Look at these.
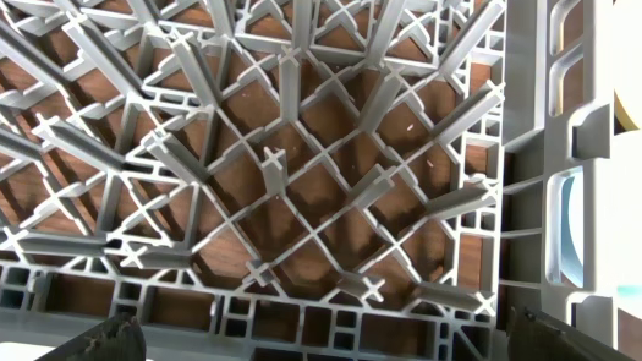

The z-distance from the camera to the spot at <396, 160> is 265 millimetres.
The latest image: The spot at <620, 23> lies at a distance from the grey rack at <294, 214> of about 303 millimetres.
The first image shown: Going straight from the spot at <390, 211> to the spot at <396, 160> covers 37 millimetres.
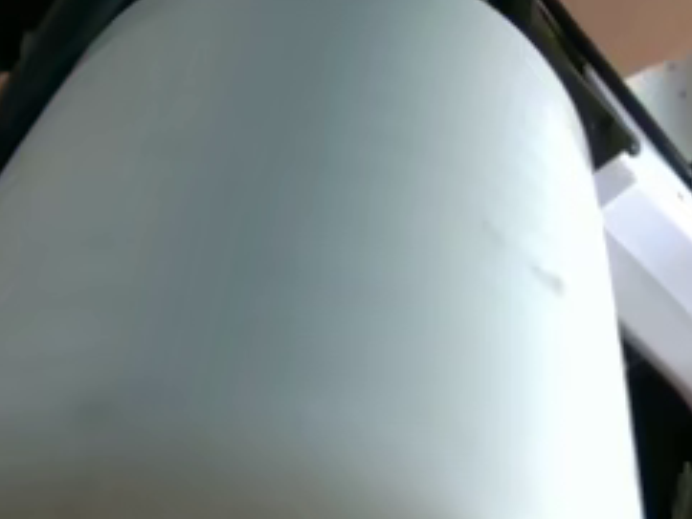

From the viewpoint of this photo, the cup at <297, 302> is 70 millimetres away.
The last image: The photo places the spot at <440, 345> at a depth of 73 millimetres.
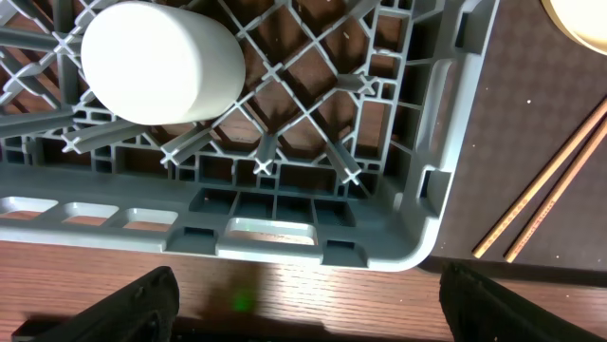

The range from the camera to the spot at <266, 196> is 265 millimetres.
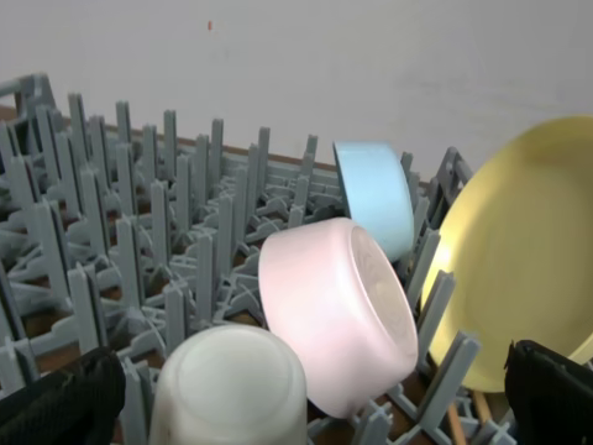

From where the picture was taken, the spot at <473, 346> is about 207 millimetres away.
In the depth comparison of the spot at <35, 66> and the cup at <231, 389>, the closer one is the cup at <231, 389>.
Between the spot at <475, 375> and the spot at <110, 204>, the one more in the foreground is the spot at <475, 375>.
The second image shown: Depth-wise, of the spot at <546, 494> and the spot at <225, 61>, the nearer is the spot at <546, 494>.
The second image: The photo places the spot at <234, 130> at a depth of 86 millimetres.
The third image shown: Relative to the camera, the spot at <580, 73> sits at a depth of 266 millimetres.
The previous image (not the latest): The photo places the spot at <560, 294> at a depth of 336 millimetres.
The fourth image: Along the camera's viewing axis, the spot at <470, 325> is 284 millimetres out.
